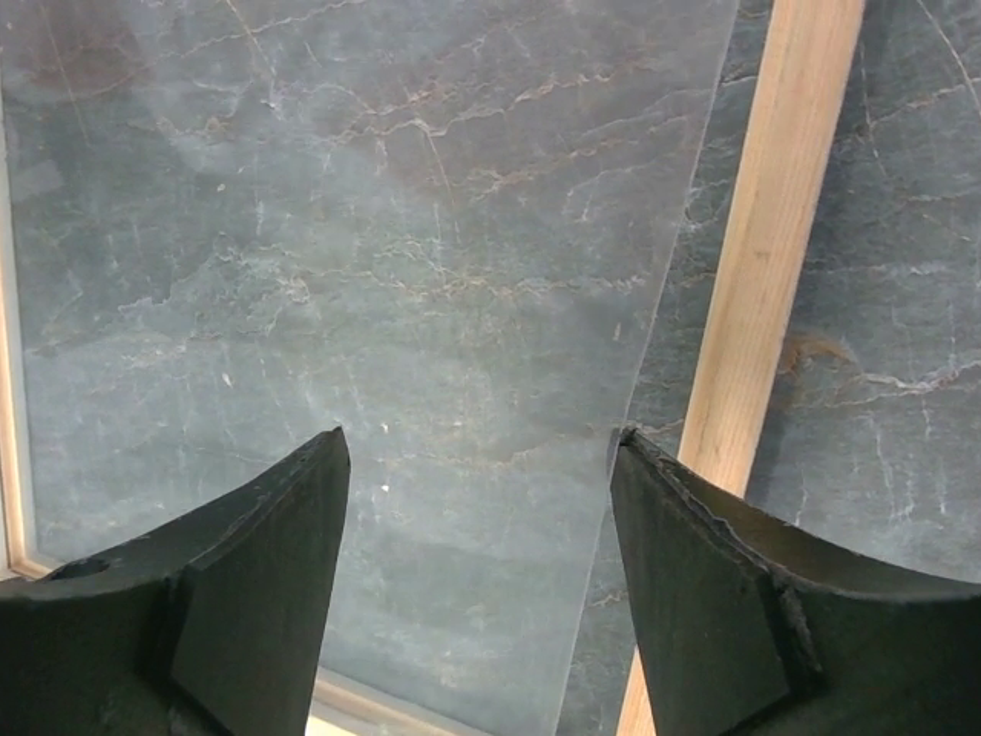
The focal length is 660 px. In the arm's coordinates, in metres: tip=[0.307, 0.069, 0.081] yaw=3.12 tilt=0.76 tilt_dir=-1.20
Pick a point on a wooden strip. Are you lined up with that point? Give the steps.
Wooden strip: pixel (814, 29)
Where the gripper would land if it went straight down: (556, 379)
Error right in the image ≈ 0.068 m
Error up in the image ≈ 0.097 m
Image right, in the arm's axes = (cos(yaw), sin(yaw)) = (cos(3.12), sin(3.12)) = (-1.000, 0.022)
Image up, in the arm's axes = (-sin(yaw), cos(yaw)) = (-0.022, -1.000)
Move = error right × image right + error up × image up = 0.068 × (-1.000, 0.022) + 0.097 × (-0.022, -1.000) = (-0.070, -0.096) m
Target = tip + move = (0.307, 0.069) + (-0.070, -0.096) = (0.237, -0.027) m
Distance to move = √((-0.070)² + (-0.096)²) = 0.119 m
Lined up (within 0.02 m)? 0.119 ≥ 0.02, so no
